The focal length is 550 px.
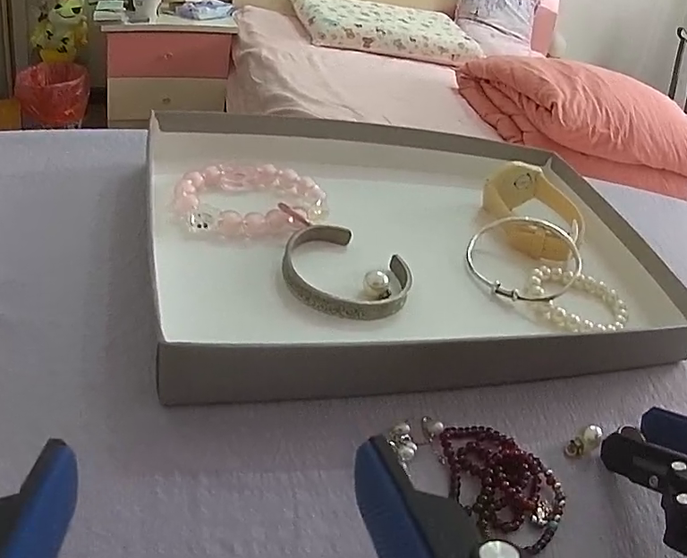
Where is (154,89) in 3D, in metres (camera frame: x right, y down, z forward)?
(-0.640, -0.682, 1.782)

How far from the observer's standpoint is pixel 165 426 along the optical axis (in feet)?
0.632

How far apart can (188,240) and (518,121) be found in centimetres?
131.9

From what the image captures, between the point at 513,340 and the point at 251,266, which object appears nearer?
the point at 513,340

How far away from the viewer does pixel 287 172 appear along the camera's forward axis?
0.339 meters

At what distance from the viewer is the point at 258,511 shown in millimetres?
176

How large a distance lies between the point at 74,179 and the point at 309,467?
233 mm

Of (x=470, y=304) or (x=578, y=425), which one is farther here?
(x=470, y=304)

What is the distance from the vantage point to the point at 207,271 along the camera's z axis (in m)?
0.264

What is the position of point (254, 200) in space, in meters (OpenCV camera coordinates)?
(-0.052, -0.047, 0.320)

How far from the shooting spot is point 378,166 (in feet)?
1.272

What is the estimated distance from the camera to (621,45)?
2560mm

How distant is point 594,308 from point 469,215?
10.7 cm

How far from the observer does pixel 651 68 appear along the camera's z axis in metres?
2.704

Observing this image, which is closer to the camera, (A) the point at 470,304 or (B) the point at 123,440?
(B) the point at 123,440

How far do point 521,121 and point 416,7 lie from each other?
103.7 centimetres

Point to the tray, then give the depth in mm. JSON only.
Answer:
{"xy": [400, 371], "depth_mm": 221}

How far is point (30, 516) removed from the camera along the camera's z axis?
0.244 feet

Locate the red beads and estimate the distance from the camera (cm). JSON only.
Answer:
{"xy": [503, 483], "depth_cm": 20.5}
